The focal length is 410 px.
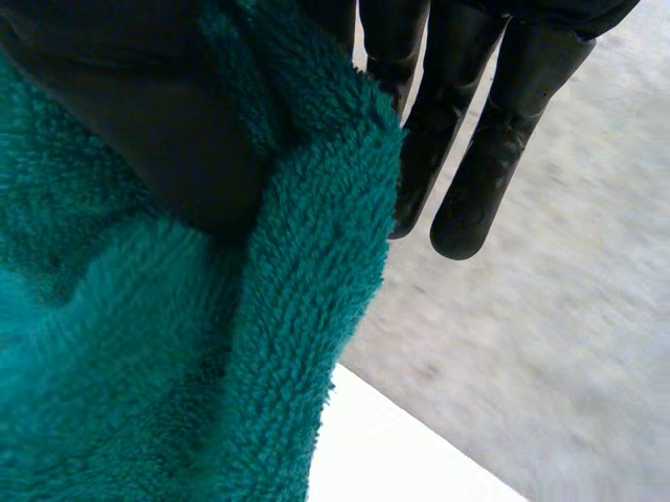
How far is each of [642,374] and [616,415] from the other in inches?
2.41

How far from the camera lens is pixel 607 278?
1.698ft

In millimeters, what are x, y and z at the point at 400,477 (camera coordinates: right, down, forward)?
(81, 271, 482)

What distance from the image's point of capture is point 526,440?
0.553 metres

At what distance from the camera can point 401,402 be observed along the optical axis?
0.617 metres

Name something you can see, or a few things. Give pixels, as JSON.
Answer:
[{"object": "towel", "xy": [158, 366]}]

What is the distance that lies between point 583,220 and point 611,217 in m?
0.031

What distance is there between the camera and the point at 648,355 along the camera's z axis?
50.2 centimetres

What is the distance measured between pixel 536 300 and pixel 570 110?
0.830 ft

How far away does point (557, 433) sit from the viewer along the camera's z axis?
0.539 metres

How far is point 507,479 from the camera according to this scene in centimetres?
56.1

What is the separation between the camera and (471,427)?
0.580 metres

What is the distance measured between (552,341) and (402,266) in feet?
0.731

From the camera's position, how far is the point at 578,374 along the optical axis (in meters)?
0.530

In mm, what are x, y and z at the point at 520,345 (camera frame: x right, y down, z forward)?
(257, 133, 556)
